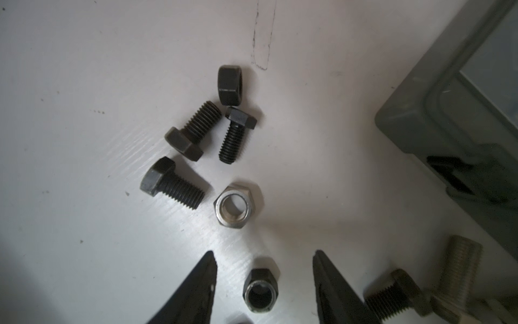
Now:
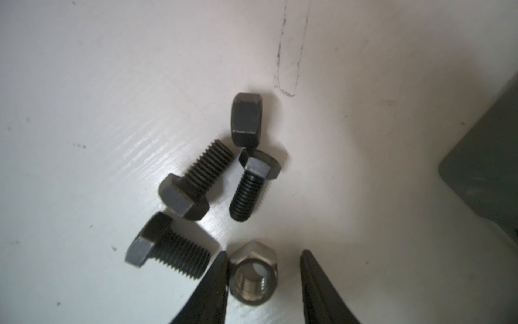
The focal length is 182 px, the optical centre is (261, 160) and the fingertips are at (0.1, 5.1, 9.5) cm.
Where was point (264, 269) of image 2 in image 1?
[242, 201]
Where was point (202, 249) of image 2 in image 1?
[197, 188]
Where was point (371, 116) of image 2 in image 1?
[325, 84]
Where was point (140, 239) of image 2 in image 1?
[152, 170]
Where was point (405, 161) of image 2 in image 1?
[351, 117]
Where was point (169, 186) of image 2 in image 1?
[173, 131]
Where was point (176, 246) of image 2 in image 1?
[178, 182]
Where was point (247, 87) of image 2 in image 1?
[230, 63]
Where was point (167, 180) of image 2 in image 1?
[171, 129]
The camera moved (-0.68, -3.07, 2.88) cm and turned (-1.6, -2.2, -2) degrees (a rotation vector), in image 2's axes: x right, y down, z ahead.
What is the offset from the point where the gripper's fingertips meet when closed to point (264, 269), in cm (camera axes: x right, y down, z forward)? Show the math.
Match in image 1: (242, 201)
Lens distortion: small
Corrected for the turn = (242, 201) rotated by (1.6, 2.2, 2) degrees = (248, 195)
Shift in y = 195 − 269 = -74 px
Pixels from centre = 195 − 160 = 35 px
Depth = (focal length × move down − pixels from centre × move ahead) / shift = (182 × (-3.07) − 35 × 2.88) / (-74) = (-558.74 − 100.8) / (-74) = -659.54 / (-74) = 8.9 cm
Right of the camera ≈ 0.2 cm
Down from the camera ≈ 5.0 cm
Offset = (right, down, depth) − fingertips = (0.2, 5.0, 8.9) − (0.1, 5.1, 9.5) = (0.1, -0.1, -0.6) cm
Between the fingers? yes
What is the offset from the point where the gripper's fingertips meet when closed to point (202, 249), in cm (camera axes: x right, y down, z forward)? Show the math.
Match in image 1: (197, 188)
Lens distortion: small
Corrected for the turn = (197, 188) rotated by (1.6, 2.2, 2) degrees = (204, 180)
Shift in y = 180 − 249 = -69 px
Pixels from centre = 180 − 160 = 20 px
Depth = (focal length × move down − pixels from centre × move ahead) / shift = (182 × (-3.07) − 20 × 2.88) / (-69) = (-558.74 − 57.6) / (-69) = -616.34 / (-69) = 8.9 cm
Right of the camera ≈ -2.9 cm
Down from the camera ≈ 4.1 cm
Offset = (right, down, depth) − fingertips = (-2.9, 4.1, 8.9) − (0.1, 5.1, 9.5) = (-3.0, -1.0, -0.6) cm
Between the fingers? maybe
